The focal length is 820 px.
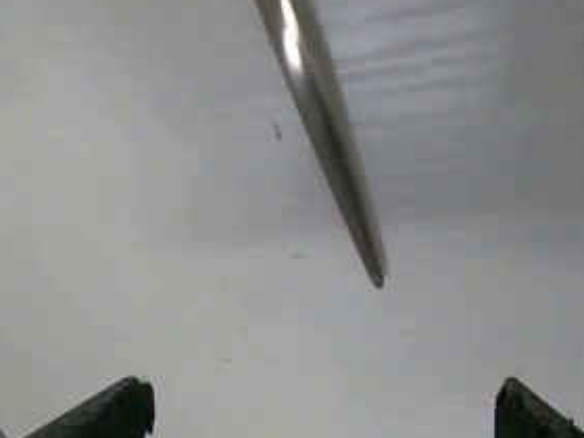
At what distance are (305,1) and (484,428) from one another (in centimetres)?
14.2

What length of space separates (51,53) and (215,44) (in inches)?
1.50

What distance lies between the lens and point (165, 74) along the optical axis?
0.610ft

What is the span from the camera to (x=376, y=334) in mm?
226

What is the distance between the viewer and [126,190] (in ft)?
0.69

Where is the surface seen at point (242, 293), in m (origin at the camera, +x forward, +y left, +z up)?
(0.225, 0.013, -0.020)

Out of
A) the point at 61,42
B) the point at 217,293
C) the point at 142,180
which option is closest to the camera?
the point at 61,42

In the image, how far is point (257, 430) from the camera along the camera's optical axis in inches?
10.37

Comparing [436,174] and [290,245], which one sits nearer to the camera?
[436,174]

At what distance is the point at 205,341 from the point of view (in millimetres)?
240

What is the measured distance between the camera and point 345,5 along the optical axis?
0.17 metres

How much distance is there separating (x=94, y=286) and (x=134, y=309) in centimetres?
1.3

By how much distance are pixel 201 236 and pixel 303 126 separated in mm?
45

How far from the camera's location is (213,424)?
0.27 meters

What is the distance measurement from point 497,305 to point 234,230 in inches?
2.79

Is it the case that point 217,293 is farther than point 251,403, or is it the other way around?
point 251,403

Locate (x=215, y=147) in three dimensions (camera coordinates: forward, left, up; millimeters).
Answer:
(196, 17, 16)

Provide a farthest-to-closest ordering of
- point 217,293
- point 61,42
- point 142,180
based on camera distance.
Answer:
1. point 217,293
2. point 142,180
3. point 61,42

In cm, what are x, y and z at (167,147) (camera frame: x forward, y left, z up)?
(19.8, 2.9, 1.7)

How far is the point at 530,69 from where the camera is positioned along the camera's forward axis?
0.17 metres

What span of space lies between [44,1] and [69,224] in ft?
0.20

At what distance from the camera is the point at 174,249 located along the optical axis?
0.22 m

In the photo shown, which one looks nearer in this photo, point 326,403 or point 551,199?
point 551,199
